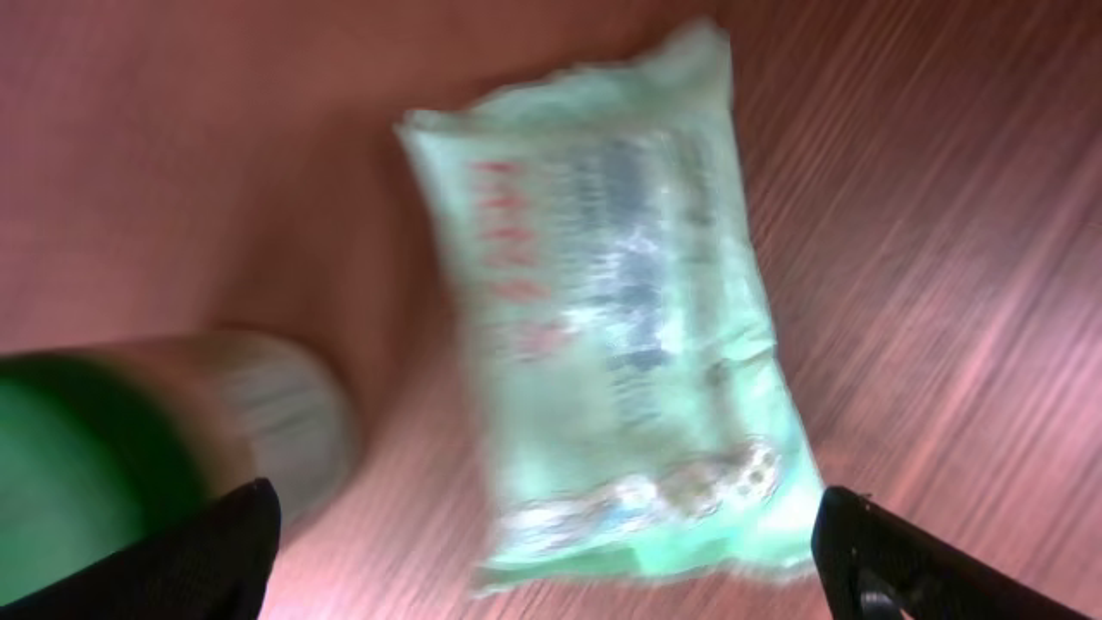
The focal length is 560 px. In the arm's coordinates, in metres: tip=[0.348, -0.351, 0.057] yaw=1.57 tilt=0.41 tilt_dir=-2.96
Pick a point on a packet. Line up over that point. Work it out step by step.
Packet: pixel (656, 484)
Spot straight below the gripper: (562, 430)
Gap right in the image ≈ 0.025 m
Gap up in the image ≈ -0.014 m
Image right, in the arm's axes = (cos(yaw), sin(yaw)) = (cos(1.57), sin(1.57)) = (0.001, 1.000)
Image up, in the arm's axes = (-sin(yaw), cos(yaw)) = (-1.000, 0.001)
Move = gap right × image right + gap up × image up = 0.025 × (0.001, 1.000) + (-0.014) × (-1.000, 0.001) = (0.014, 0.025) m
Target = tip + move = (0.348, -0.351) + (0.014, 0.025) = (0.362, -0.326) m
Distance to move = √(0.014² + 0.025²) = 0.029 m
Already lined up (within 0.02 m)? 0.029 ≥ 0.02, so no
